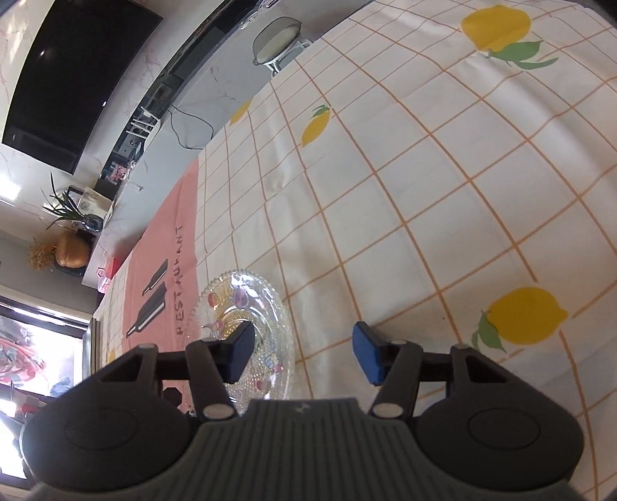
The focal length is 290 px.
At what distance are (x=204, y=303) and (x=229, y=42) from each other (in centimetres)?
141.4

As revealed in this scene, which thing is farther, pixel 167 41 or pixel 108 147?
pixel 108 147

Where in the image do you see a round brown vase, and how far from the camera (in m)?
[71,253], 1.780 m

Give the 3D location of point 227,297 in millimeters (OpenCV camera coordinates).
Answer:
(-64, 32, 234)

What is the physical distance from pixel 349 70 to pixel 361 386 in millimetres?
276

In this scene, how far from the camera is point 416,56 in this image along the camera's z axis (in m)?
0.189

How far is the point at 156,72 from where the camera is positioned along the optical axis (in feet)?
4.000

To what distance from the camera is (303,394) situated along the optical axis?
0.557ft

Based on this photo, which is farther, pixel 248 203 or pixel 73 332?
pixel 73 332

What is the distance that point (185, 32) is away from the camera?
108.7 centimetres

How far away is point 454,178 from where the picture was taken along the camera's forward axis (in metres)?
0.147

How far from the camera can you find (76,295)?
2.042 metres

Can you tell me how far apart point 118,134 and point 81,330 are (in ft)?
6.099

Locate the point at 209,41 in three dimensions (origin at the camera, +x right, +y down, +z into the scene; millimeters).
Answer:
(-524, -1213, 1204)

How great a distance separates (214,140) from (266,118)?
12.5 cm

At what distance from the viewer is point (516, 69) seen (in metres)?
0.127

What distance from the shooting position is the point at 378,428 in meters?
0.050
